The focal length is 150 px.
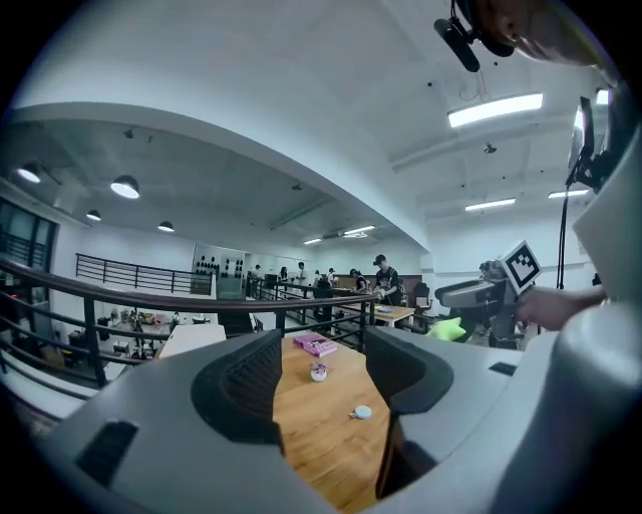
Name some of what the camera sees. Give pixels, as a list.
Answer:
- tape measure (362, 412)

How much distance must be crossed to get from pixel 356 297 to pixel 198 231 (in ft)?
19.202

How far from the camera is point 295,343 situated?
0.845m

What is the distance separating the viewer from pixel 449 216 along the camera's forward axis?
3.718 meters

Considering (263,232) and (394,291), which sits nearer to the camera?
(394,291)

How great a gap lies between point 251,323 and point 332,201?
4.832 meters

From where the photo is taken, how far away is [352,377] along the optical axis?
1.757 ft

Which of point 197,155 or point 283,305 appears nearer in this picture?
point 283,305

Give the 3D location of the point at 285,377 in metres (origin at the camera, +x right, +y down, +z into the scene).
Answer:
(-0.150, 0.499, 0.508)

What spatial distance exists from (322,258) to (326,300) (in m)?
5.008

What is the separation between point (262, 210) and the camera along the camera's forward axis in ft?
16.297

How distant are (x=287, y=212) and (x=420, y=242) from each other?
4255mm

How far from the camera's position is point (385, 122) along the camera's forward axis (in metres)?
1.843

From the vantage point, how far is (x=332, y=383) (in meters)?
0.492

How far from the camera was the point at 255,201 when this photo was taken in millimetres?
4370

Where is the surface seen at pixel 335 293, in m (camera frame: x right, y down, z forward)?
(0.210, 0.609, 2.359)

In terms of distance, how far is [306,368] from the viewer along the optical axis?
1.937ft

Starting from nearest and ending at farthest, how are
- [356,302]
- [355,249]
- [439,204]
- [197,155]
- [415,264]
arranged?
[356,302] < [197,155] < [439,204] < [415,264] < [355,249]
